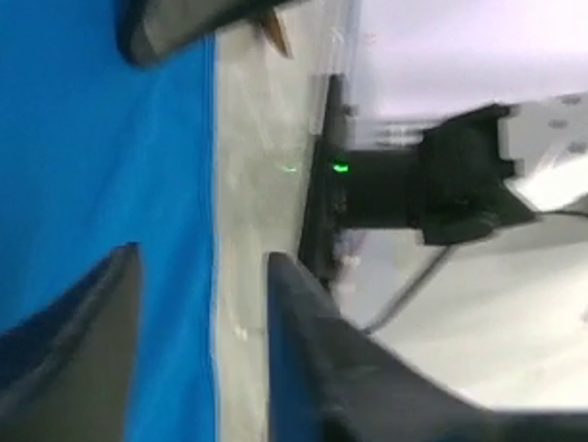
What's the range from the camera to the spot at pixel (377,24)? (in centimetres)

82.9 centimetres

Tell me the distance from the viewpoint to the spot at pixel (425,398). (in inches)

3.2 inches

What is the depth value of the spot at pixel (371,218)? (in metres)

0.568 metres

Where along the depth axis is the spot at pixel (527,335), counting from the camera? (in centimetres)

115.0 centimetres

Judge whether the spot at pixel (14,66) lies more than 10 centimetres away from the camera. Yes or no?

yes

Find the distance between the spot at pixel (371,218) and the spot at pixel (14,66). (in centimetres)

39.7 centimetres

